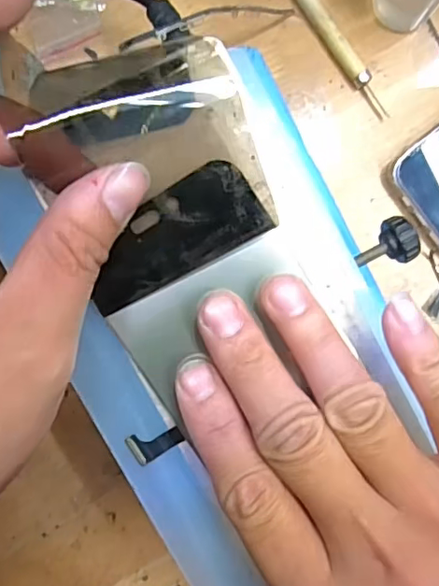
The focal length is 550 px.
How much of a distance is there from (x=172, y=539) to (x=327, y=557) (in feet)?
0.197

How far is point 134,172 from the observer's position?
16.7cm

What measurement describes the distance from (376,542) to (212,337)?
0.257 feet

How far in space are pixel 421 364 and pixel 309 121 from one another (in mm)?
199

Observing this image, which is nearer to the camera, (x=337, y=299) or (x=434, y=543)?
(x=434, y=543)

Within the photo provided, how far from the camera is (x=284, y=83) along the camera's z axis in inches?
12.66

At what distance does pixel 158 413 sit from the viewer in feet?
0.641

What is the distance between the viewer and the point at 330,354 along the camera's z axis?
17.5cm

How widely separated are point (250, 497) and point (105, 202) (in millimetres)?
100

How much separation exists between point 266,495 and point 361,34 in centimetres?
27.0

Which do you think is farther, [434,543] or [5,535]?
[5,535]

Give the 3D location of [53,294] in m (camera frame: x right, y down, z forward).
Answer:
(-0.046, 0.001, 0.156)

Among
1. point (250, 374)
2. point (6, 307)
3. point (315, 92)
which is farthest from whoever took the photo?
point (315, 92)

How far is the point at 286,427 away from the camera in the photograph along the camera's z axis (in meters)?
0.170

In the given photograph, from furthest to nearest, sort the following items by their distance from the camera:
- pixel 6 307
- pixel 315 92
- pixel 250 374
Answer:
pixel 315 92, pixel 250 374, pixel 6 307

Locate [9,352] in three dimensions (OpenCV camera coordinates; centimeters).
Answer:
(-5.4, 1.6, 14.7)

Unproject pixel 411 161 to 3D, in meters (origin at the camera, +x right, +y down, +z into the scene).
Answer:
(0.112, -0.077, 0.315)

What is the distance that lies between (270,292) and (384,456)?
6.2 cm

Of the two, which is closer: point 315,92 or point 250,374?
point 250,374

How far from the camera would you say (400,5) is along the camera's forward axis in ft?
0.970

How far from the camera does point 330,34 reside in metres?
0.312

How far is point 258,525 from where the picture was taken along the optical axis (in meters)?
0.169

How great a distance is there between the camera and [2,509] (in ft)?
1.082
